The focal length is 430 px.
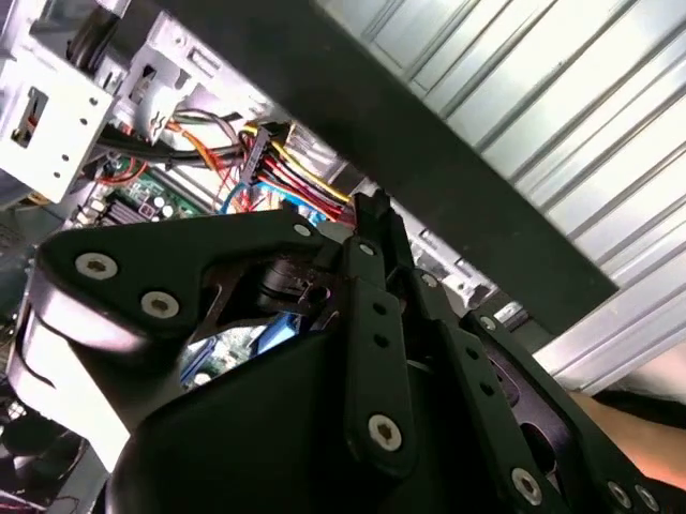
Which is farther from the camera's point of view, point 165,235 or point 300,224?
point 300,224

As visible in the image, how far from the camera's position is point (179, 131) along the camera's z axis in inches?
10.72

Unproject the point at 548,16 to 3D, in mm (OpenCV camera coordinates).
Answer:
(142, -164, 288)

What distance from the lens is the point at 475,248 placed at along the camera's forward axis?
18.2cm

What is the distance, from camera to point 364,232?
0.137m

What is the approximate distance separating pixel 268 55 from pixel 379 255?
0.083 m

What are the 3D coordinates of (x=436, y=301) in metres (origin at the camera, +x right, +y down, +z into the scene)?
(0.027, 0.013, 0.120)

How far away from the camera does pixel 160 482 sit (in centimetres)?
5.1

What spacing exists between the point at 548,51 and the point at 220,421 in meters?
0.334

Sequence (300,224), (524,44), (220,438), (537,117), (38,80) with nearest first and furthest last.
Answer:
(220,438)
(300,224)
(38,80)
(524,44)
(537,117)

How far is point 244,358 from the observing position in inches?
16.91

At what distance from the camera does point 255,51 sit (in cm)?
14.9

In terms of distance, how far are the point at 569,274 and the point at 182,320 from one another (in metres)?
0.172

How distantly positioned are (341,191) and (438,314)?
8.0cm

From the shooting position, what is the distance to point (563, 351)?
42.9 cm

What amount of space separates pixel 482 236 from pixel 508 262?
0.018 m

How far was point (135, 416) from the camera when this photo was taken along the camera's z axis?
0.217 feet

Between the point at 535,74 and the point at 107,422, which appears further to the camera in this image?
the point at 535,74

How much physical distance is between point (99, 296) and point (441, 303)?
0.281ft

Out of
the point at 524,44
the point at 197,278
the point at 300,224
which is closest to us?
the point at 197,278

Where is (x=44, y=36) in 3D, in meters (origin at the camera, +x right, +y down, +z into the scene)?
(-0.116, -0.086, 0.165)

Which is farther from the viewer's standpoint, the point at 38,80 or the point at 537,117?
the point at 537,117

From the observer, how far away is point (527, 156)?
33.6 cm
